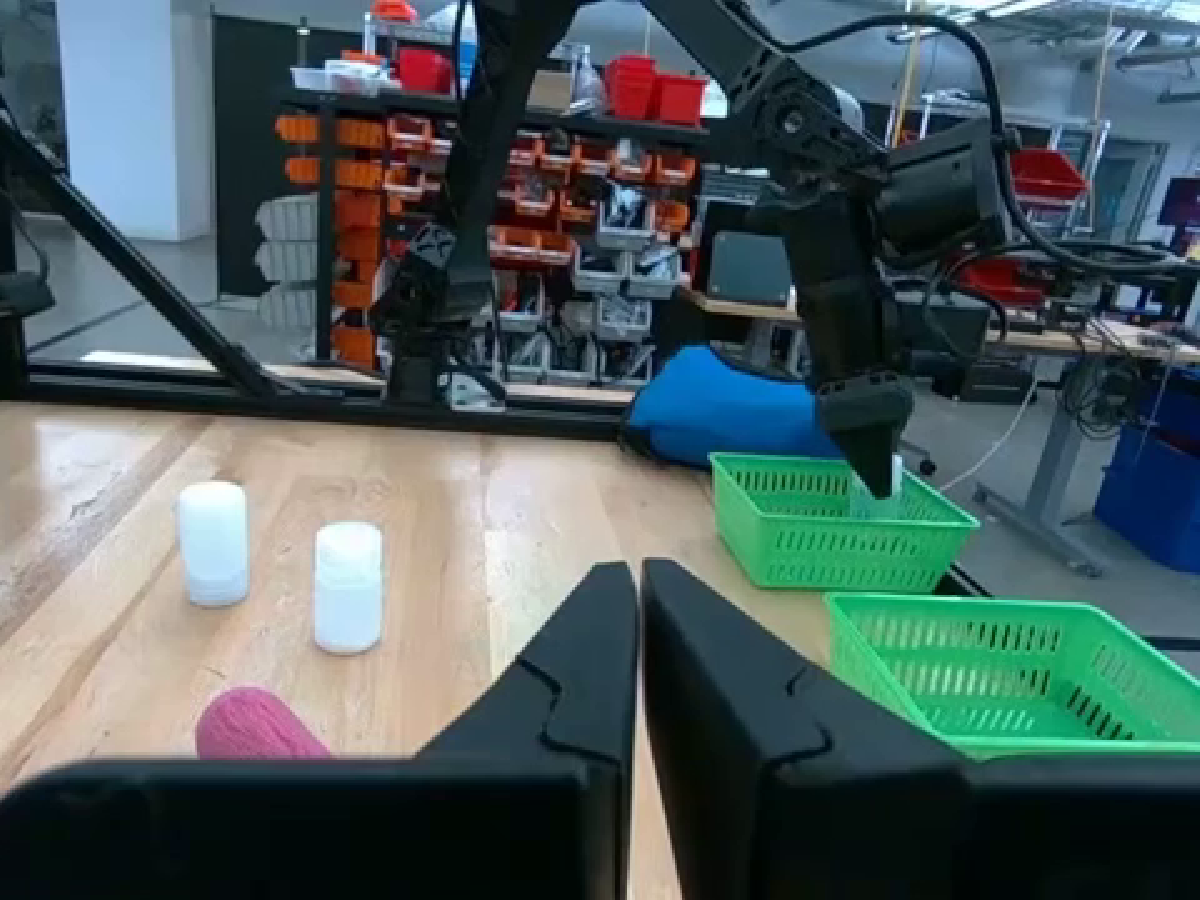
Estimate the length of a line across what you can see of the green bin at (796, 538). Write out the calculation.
Physical size ≈ 16.1 cm
Edges: (715, 518), (972, 533)
Size in the image = √((972 − 715)² + (533 − 518)²) = 257 px
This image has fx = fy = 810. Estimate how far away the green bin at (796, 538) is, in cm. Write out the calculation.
Distance from the camera = focal length × physical size ÷ size in the image = 810 × 16.1 ÷ 257 = 50.7 cm
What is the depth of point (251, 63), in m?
3.727
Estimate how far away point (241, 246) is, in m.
3.996
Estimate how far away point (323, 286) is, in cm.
266.7
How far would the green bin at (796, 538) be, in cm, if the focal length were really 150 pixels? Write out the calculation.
Distance from the camera = focal length × physical size ÷ size in the image = 150 × 16.1 ÷ 257 = 9.4 cm
